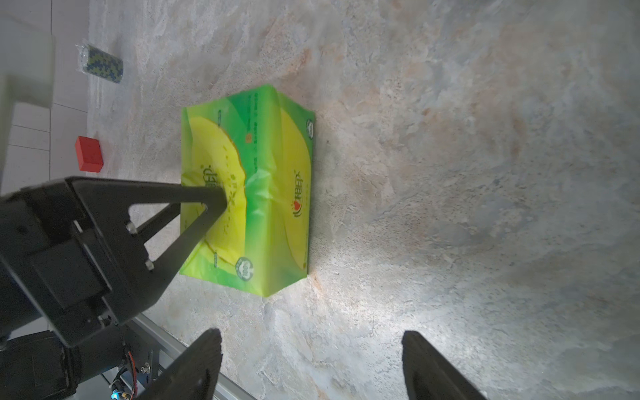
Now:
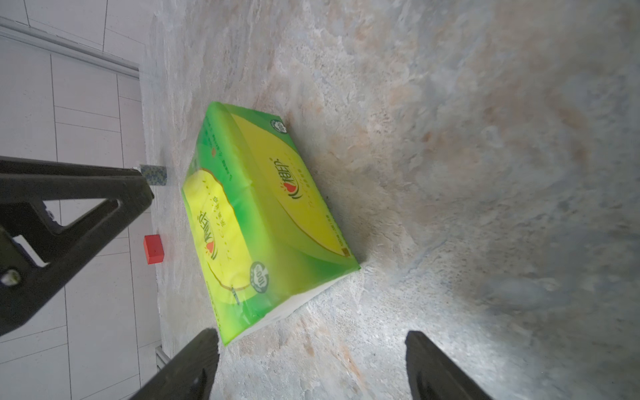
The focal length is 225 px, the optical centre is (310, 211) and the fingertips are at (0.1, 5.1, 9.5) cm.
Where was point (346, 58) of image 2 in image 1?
[378, 19]
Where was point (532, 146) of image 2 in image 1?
[491, 138]
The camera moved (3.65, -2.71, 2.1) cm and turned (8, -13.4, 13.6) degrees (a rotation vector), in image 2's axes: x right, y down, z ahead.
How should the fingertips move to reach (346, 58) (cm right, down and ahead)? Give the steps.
Same point in image 1: (378, 19)
Lens distortion: small, but non-square pixels can throw off triangulation
Depth by eye: about 15.6 cm
Right of the camera: about 2.5 cm
Down from the camera: about -9.9 cm
From the fingertips = (right, down, depth) - fingertips = (2.5, -9.9, 15.6) - (0.1, 5.1, 9.5) = (2.4, -15.0, 6.1) cm
Between the fingers? no
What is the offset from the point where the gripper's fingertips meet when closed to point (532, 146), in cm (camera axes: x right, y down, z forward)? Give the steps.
Same point in image 1: (491, 138)
Lens distortion: small
Corrected for the turn = (491, 138) rotated by (-8, 13.4, -13.6) degrees = (559, 104)
Disparity in y = 104 - 146 = -42 px
Pixels from centre = 104 - 211 = -107 px
Depth = (focal length * move down - pixels from centre * move ahead) / disparity = (225 * (-2.71) - (-107) * 2.1) / (-42) = (-609.75 - (-224.7)) / (-42) = -385.05 / (-42) = 9.2 cm
Right of the camera: about 9.1 cm
Down from the camera: about -2.5 cm
From the fingertips = (right, down, depth) - fingertips = (9.1, -2.5, 9.2) - (0.1, 5.1, 9.5) = (9.0, -7.6, -0.3) cm
Between the fingers? no
